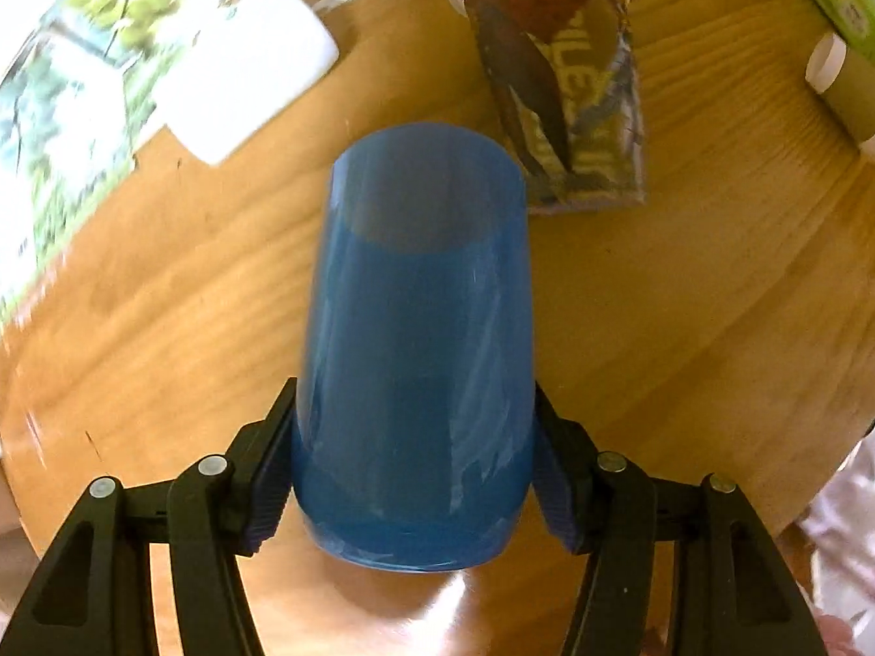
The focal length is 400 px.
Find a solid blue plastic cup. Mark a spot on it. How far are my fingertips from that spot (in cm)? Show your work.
Where the fingertips would meet: at (407, 387), depth: about 13.1 cm
Solid blue plastic cup: at (415, 386), depth: about 8.1 cm
Ahead = object depth - fingertip depth = 8.1 - 13.1 = -5.0 cm
Right of the fingertips: about 0.2 cm
Down from the fingertips: about -1.3 cm
Distance = sqrt(ahead^2 + right^2 + down^2) = sqrt((-5.0)^2 + 0.2^2 + (-1.3)^2) = 5.2 cm
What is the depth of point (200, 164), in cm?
20.3
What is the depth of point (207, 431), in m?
0.193
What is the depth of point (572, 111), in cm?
11.1
